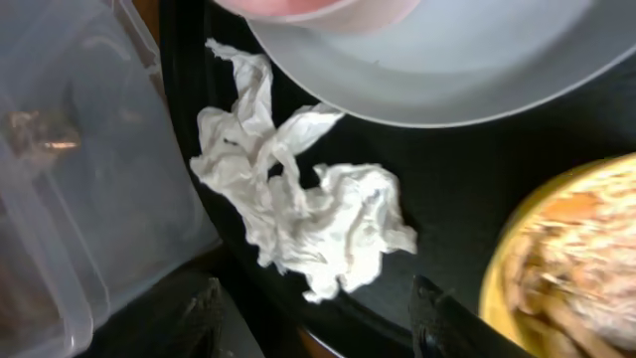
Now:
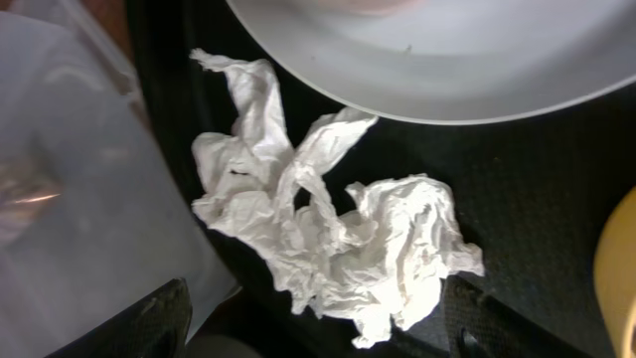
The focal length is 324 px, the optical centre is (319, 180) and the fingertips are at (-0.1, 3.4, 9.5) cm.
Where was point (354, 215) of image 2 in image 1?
[317, 189]
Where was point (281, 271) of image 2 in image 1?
[252, 226]
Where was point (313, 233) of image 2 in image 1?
[282, 198]
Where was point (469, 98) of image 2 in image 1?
[416, 107]
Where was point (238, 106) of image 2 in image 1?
[238, 90]
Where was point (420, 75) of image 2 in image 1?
[383, 84]
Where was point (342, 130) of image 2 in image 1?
[315, 119]
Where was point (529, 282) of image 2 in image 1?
[449, 264]
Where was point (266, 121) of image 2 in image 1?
[257, 104]
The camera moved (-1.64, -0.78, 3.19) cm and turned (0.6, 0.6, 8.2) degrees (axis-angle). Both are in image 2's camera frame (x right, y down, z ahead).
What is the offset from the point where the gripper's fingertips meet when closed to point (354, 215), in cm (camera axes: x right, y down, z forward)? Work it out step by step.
Same point in image 1: (317, 189)
Lens distortion: small
Corrected for the turn = (317, 189) rotated by (-0.6, -0.6, -8.2) degrees = (315, 193)
Parallax in x = 315 - 354 = -39 px
Pixels from centre = 315 - 319 = -4 px
Depth = (focal length · move right - pixels from centre · move ahead) / parallax = (324 · (-1.64) - (-4) · 3.19) / (-39) = (-531.36 - (-12.76)) / (-39) = -518.6 / (-39) = 13.3 cm
Right of the camera = (x - centre x) · depth / focal length = (354 - 319) · 13.3 / 324 = 1.4 cm
Down from the camera = (y - centre y) · depth / focal length = (215 - 180) · 13.3 / 324 = 1.4 cm
Offset = (right, down, depth) - fingertips = (1.4, 1.4, 13.3) - (-0.1, 3.4, 9.5) = (1.5, -2.0, 3.8) cm
Between the fingers? no
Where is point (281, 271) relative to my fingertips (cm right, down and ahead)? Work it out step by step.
Same point in image 1: (252, 226)
Lens distortion: small
Corrected for the turn = (252, 226) rotated by (-0.6, -0.6, -8.2) degrees = (256, 239)
Parallax in y = 239 - 271 = -32 px
Pixels from centre = 239 - 180 = 59 px
Depth = (focal length · move down - pixels from centre · move ahead) / parallax = (324 · (-0.78) - 59 · 3.19) / (-32) = (-252.72 - 188.21) / (-32) = -440.93 / (-32) = 13.8 cm
Right of the camera = (x - centre x) · depth / focal length = (281 - 319) · 13.8 / 324 = -1.6 cm
Down from the camera = (y - centre y) · depth / focal length = (271 - 180) · 13.8 / 324 = 3.9 cm
Offset = (right, down, depth) - fingertips = (-1.6, 3.9, 13.8) - (-0.1, 3.4, 9.5) = (-1.5, 0.5, 4.3) cm
Between the fingers? no
